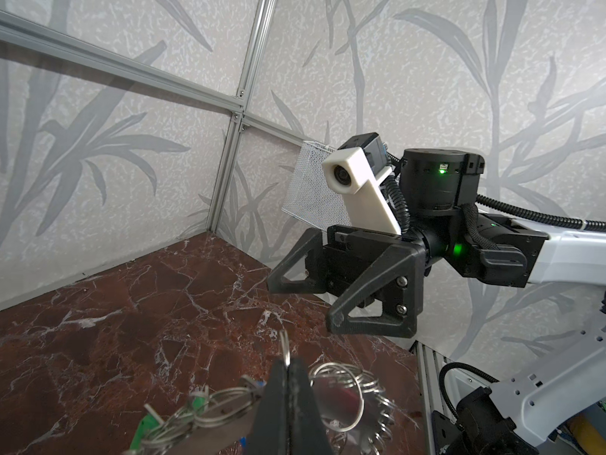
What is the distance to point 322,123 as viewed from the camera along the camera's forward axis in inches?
28.06

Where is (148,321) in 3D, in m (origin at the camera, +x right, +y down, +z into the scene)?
(-0.293, 0.167, 0.467)

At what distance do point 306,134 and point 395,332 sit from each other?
629mm

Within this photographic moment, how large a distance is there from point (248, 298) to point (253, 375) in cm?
19.5

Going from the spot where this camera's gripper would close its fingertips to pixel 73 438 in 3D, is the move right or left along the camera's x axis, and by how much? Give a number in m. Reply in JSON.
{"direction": "left", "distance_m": 0.273}

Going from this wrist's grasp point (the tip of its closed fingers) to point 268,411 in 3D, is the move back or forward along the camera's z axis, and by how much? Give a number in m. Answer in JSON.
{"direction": "back", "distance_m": 0.026}

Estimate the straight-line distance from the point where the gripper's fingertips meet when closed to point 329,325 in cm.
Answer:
8.3

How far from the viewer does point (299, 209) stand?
0.686 metres

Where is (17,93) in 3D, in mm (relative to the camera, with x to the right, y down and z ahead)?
(-398, -174, 331)

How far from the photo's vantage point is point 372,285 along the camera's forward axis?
18.3 centimetres

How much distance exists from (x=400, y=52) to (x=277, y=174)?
42.6cm

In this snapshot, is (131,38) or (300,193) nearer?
(131,38)

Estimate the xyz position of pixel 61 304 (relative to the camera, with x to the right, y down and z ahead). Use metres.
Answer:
(-0.428, 0.127, 0.427)

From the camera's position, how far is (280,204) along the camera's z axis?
80.6 centimetres

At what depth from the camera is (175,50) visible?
20.37 inches

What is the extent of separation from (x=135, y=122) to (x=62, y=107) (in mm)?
129

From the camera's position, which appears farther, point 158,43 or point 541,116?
point 541,116

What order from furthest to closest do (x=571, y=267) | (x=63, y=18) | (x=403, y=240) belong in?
1. (x=63, y=18)
2. (x=571, y=267)
3. (x=403, y=240)

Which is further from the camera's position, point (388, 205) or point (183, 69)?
point (183, 69)

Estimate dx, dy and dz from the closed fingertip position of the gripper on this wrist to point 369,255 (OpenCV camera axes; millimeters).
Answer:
(65, -27, 137)

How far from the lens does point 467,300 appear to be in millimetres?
690

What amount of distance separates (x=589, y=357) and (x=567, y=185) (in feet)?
1.269

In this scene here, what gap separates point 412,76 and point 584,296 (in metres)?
0.608

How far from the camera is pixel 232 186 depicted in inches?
33.35

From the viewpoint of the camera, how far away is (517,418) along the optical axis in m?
0.374

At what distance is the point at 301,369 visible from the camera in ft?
0.278

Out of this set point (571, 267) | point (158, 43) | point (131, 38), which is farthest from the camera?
point (158, 43)
